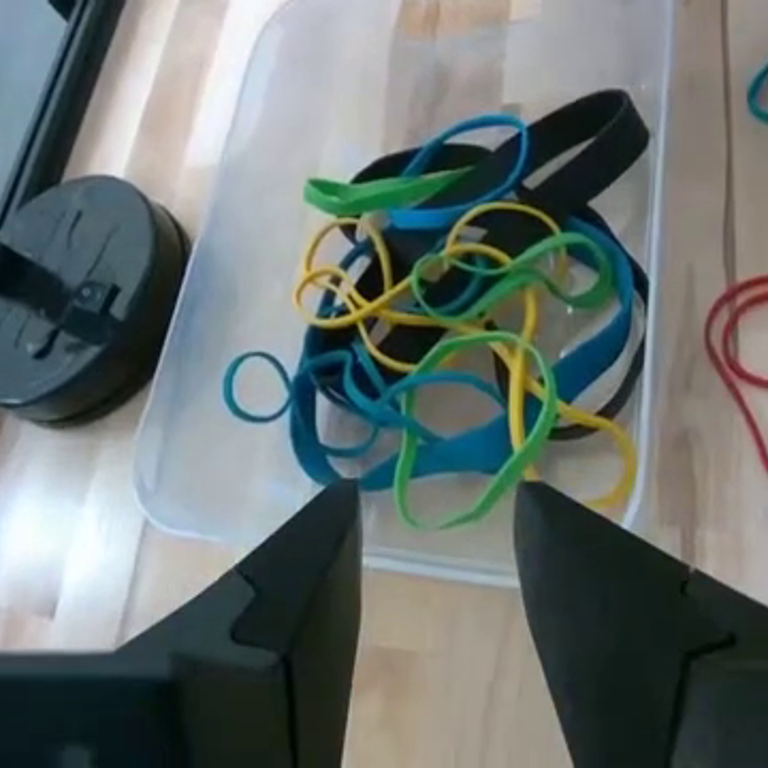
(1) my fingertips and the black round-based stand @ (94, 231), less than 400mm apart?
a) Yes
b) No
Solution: a
